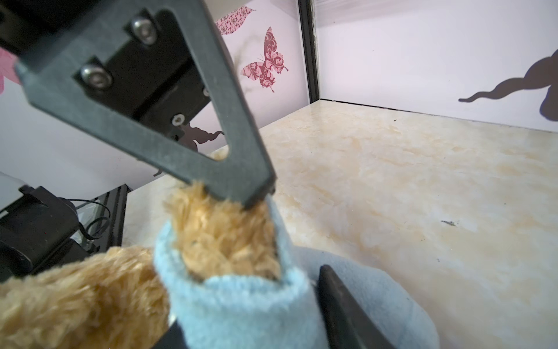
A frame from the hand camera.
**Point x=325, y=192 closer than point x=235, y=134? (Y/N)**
N

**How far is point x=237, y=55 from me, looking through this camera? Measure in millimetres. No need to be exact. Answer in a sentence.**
In this image, the depth of point x=237, y=55 is roughly 627 millimetres.

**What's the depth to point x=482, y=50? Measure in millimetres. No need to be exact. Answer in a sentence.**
In this image, the depth of point x=482, y=50 is roughly 398 millimetres.

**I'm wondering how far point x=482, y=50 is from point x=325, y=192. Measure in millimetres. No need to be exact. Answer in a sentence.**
The straight-line distance between point x=325, y=192 and point x=482, y=50 is 428 millimetres.

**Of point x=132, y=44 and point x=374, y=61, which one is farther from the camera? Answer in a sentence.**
Between point x=132, y=44 and point x=374, y=61, the one that lies farther from the camera is point x=374, y=61.

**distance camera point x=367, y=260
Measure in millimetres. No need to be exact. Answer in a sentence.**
The distance from the camera to point x=367, y=260 is 237 millimetres.

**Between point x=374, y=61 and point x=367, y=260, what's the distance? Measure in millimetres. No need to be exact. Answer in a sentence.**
Point x=374, y=61 and point x=367, y=260 are 554 millimetres apart.

